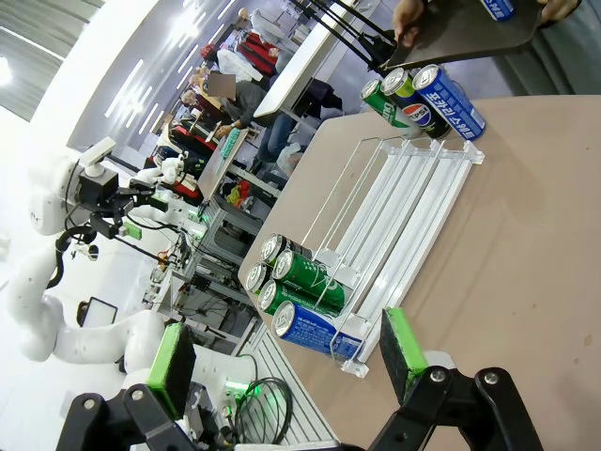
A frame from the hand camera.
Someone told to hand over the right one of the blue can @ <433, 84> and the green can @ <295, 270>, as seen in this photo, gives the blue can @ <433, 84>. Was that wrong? no
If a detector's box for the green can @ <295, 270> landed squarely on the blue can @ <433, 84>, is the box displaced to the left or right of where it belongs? right
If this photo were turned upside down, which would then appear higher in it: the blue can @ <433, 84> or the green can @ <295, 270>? the green can
